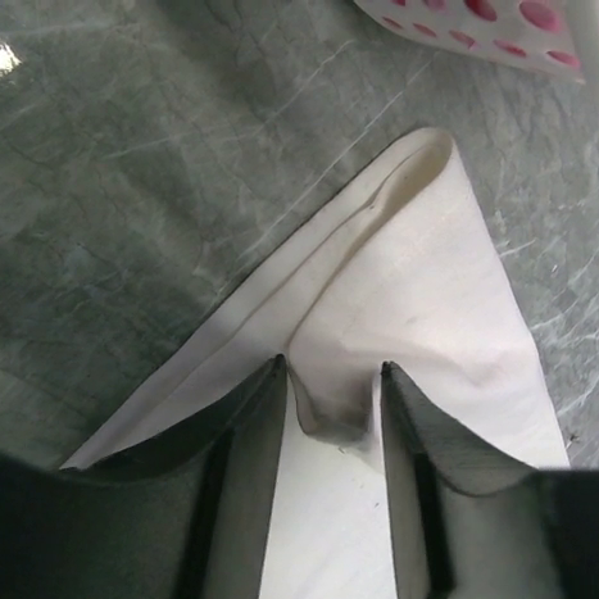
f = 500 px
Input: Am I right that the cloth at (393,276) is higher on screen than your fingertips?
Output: yes
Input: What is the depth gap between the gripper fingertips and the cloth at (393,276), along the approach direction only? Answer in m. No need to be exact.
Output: 0.03
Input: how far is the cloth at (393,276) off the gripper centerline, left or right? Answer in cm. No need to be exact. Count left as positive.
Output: -2
